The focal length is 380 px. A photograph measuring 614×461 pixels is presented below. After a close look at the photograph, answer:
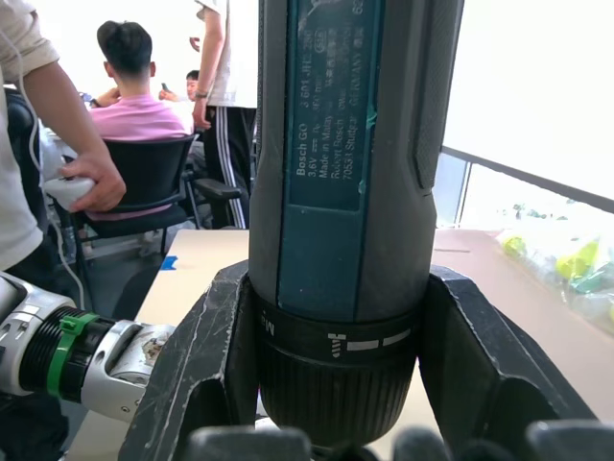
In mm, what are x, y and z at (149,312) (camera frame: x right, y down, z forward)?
(-174, 96, 412)

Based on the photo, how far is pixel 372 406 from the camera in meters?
0.079

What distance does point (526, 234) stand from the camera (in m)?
0.551

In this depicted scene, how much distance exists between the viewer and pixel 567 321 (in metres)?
0.414

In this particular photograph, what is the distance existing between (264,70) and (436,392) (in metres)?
0.070

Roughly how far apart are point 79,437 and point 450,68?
0.337 metres

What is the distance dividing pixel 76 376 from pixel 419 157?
26.0 centimetres

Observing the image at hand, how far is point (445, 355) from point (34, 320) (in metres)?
0.267

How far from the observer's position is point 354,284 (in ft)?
0.221

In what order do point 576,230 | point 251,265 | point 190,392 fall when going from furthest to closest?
point 576,230 → point 251,265 → point 190,392

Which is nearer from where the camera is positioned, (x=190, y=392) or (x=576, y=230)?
(x=190, y=392)

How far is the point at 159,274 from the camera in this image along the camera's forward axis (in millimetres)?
500

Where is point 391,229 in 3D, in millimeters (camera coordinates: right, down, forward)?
(15, 1, 66)

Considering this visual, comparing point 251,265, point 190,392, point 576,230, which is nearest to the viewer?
point 190,392

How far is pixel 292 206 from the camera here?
2.62 inches

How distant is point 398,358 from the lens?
77 mm

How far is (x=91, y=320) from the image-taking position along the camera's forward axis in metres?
0.255

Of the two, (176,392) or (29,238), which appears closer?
(176,392)

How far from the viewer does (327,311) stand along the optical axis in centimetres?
6.9

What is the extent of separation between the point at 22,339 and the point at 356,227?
0.855 feet

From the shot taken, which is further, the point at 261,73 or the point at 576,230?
the point at 576,230

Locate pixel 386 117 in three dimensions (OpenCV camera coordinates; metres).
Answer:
(0.013, -0.017, 0.061)

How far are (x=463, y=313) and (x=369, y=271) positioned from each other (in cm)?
1.9
